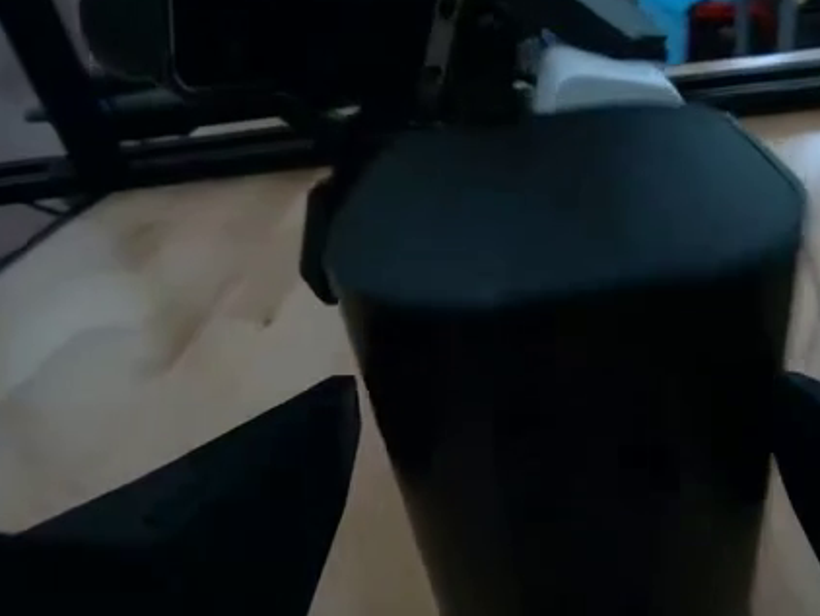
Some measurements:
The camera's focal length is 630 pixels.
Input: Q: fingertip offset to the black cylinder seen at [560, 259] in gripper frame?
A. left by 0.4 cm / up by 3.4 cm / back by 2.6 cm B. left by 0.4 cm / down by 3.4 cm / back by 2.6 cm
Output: A. left by 0.4 cm / up by 3.4 cm / back by 2.6 cm
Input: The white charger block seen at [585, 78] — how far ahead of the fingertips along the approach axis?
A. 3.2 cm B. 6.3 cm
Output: A. 3.2 cm
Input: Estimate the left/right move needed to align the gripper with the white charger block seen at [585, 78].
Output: right by 0.6 cm
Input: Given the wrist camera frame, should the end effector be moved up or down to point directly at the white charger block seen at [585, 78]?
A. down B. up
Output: B. up
